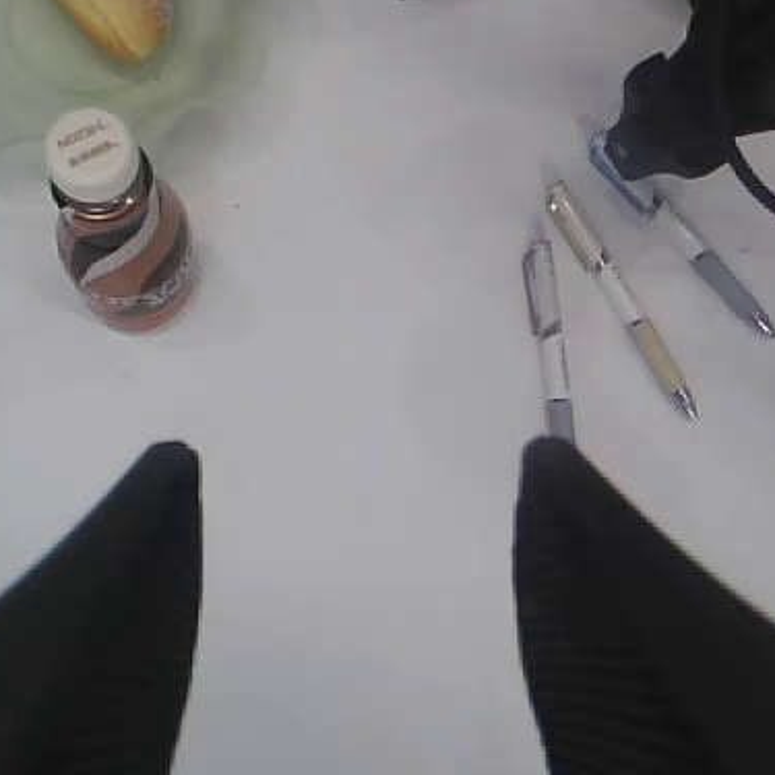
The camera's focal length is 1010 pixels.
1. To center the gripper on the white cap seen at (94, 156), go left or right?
left
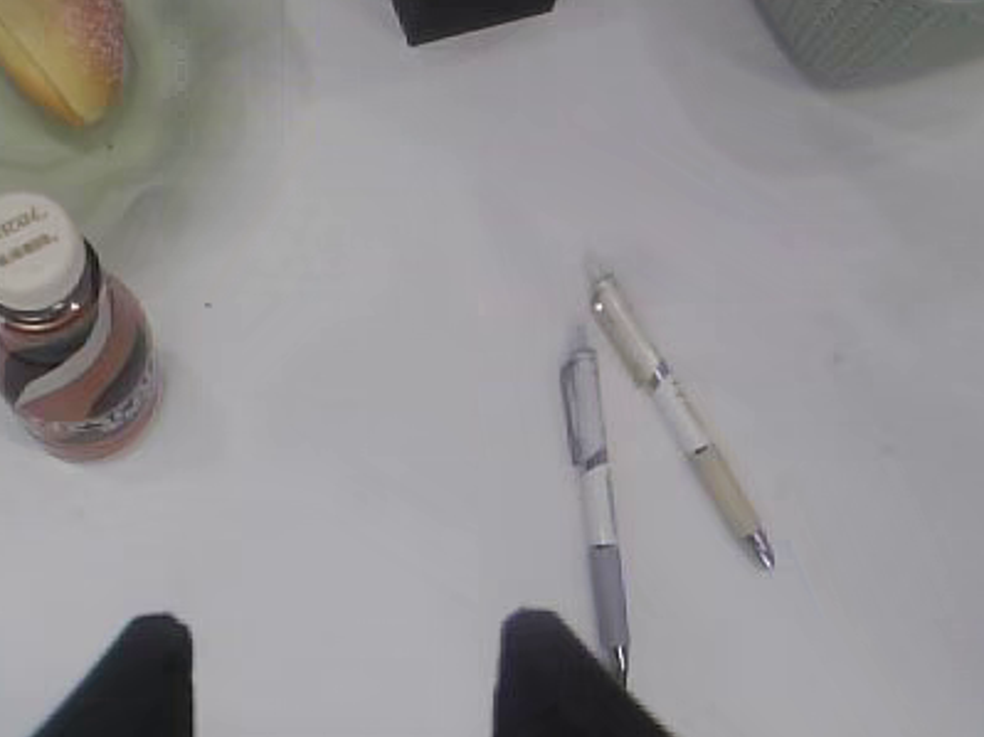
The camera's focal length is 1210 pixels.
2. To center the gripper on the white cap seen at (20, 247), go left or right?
left
